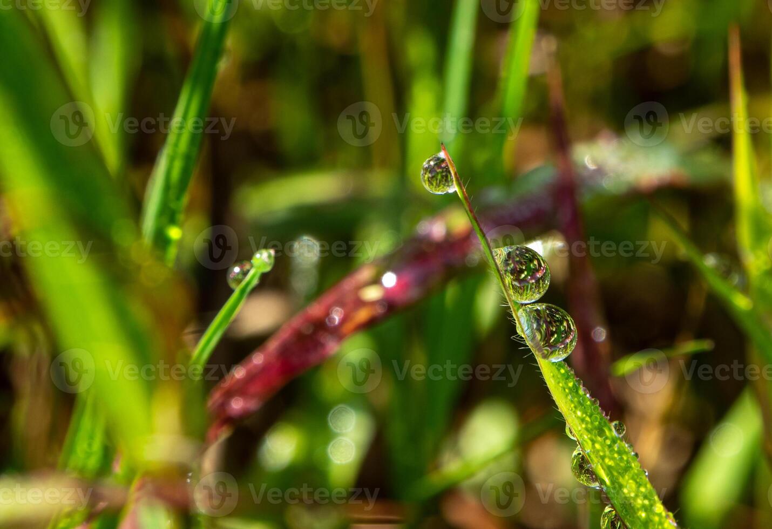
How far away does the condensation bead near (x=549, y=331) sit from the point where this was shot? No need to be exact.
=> About 2 inches.
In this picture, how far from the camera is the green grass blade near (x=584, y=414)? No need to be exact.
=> About 2 inches.
